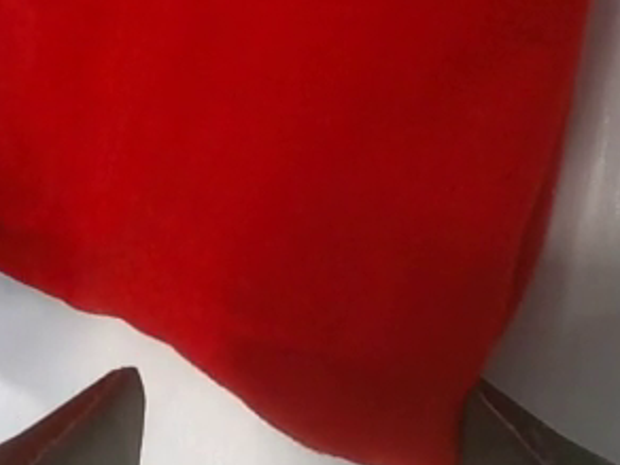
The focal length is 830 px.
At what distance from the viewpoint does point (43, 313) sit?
0.259m

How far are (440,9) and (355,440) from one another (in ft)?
0.274

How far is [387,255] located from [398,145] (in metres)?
0.021

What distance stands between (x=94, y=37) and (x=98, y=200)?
0.140ft

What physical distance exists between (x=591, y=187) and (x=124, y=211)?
12.1 cm

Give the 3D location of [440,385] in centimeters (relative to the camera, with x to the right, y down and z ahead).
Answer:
(2.4, 2.8, 15.2)

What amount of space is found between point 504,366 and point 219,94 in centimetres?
8.8

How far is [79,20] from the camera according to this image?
0.734ft

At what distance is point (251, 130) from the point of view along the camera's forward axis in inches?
7.19

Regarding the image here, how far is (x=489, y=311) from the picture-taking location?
0.146 m

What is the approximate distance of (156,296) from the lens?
0.204 meters

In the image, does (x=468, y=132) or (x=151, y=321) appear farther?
(x=151, y=321)

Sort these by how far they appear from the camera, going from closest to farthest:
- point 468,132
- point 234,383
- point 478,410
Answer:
point 478,410, point 468,132, point 234,383

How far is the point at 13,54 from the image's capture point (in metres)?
0.237

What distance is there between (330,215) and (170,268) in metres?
0.051

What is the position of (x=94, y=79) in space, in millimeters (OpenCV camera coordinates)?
(-57, -40, 222)

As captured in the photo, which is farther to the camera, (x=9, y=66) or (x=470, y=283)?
(x=9, y=66)

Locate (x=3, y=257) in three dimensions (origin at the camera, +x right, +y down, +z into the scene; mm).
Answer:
(-91, 8, 245)

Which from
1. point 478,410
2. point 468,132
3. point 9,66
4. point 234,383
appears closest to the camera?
point 478,410

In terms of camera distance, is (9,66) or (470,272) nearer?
(470,272)

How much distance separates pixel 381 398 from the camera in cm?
16.1

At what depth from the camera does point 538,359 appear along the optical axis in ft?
0.476

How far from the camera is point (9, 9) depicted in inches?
9.34
